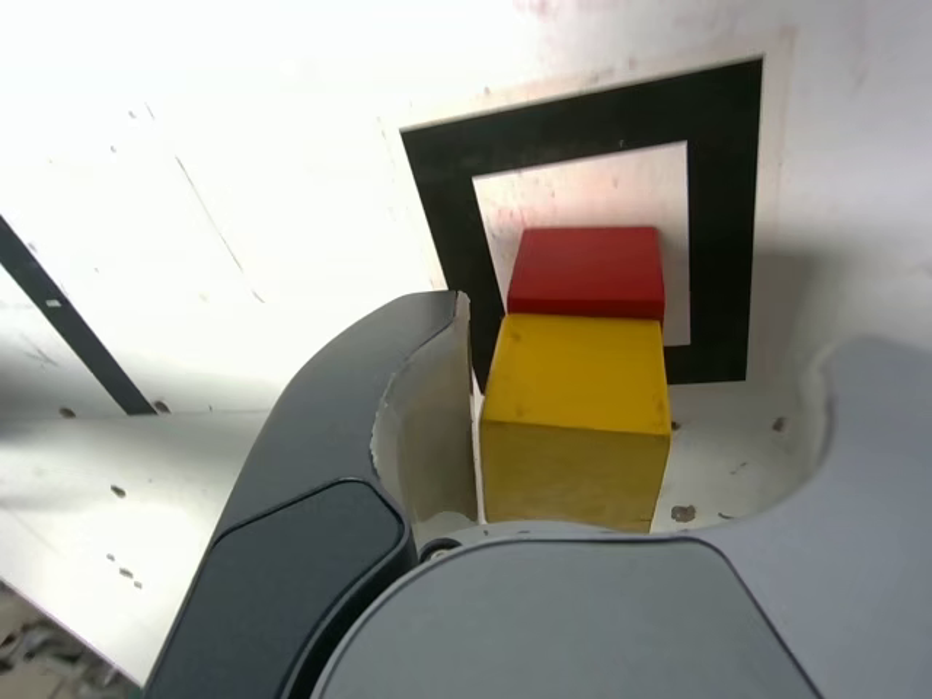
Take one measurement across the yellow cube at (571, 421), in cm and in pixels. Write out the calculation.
Actual size ≈ 4.0 cm
Opposite edges: (481, 418), (668, 426)
Size in pixels = √((668 - 481)² + (426 - 418)²) = 187 px
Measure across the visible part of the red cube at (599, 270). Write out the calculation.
Actual size ≈ 4.0 cm
Opposite edges: (515, 266), (662, 274)
Size in pixels = √((662 - 515)² + (274 - 266)²) = 147 px
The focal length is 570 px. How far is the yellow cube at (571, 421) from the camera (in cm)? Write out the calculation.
Depth = focal length × actual size / size in pixels = 570 × 4.0 / 187 = 12.2 cm
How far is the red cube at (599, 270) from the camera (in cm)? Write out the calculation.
Depth = focal length × actual size / size in pixels = 570 × 4.0 / 147 = 15.5 cm
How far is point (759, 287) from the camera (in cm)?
17.7
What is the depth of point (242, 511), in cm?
7.2
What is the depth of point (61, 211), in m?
0.21
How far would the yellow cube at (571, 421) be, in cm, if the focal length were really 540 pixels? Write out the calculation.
Depth = focal length × actual size / size in pixels = 540 × 4.0 / 187 = 11.6 cm
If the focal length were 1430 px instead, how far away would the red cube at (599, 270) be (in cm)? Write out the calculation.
Depth = focal length × actual size / size in pixels = 1430 × 4.0 / 147 = 38.9 cm
